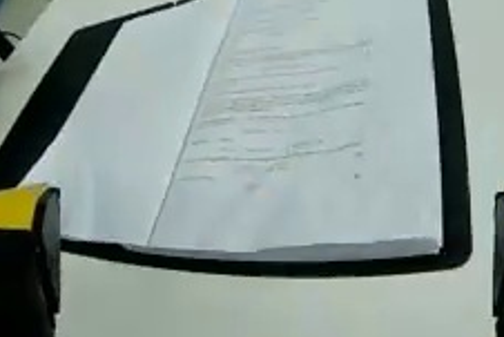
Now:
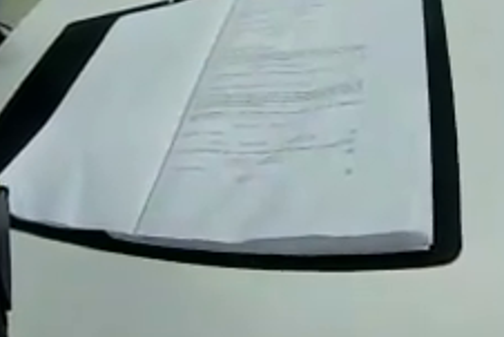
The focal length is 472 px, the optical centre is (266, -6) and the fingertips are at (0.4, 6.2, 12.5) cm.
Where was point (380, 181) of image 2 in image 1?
[388, 185]
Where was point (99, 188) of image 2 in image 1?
[111, 200]
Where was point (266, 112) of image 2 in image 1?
[273, 117]
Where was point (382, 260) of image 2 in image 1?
[393, 264]
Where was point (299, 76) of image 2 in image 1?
[306, 78]
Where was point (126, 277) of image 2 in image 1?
[141, 289]
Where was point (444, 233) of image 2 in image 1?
[454, 236]
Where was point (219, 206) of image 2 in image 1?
[230, 215]
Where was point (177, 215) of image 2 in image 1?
[189, 225]
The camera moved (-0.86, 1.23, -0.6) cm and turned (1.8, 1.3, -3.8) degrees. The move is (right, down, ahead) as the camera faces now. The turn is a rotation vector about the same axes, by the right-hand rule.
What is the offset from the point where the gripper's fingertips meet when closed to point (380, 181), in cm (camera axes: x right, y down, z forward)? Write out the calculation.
In image 1: (388, 185)
Lens distortion: too large to triangulate
Depth by eye ≈ 24.3 cm
Right of the camera ≈ 6.3 cm
Down from the camera ≈ 10.4 cm
Offset = (right, down, depth) − fingertips = (6.3, 10.4, 24.3) − (0.4, 6.2, 12.5) = (5.9, 4.2, 11.8) cm
Between the fingers? no
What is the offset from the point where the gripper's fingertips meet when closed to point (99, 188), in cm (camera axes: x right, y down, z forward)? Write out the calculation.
In image 1: (111, 200)
Lens distortion: too large to triangulate
Depth by eye ≈ 32.2 cm
Right of the camera ≈ -12.7 cm
Down from the camera ≈ 14.8 cm
Offset = (right, down, depth) − fingertips = (-12.7, 14.8, 32.2) − (0.4, 6.2, 12.5) = (-13.1, 8.6, 19.7) cm
Between the fingers? no
